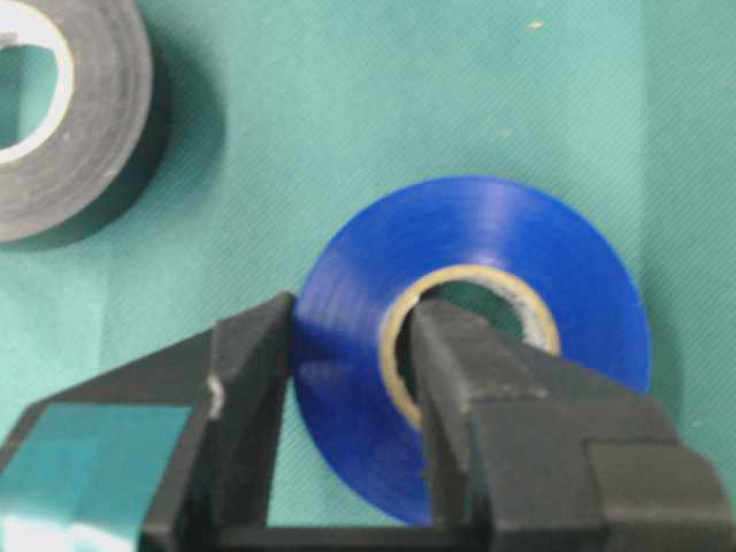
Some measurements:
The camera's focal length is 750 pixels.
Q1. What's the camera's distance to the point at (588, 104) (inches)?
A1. 7.0 inches

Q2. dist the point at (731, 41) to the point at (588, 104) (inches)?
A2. 1.5 inches

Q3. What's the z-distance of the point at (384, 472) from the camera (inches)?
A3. 5.7 inches

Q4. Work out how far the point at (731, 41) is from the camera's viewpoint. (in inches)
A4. 7.1 inches

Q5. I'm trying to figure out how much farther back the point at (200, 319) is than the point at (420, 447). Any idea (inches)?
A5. 1.3 inches

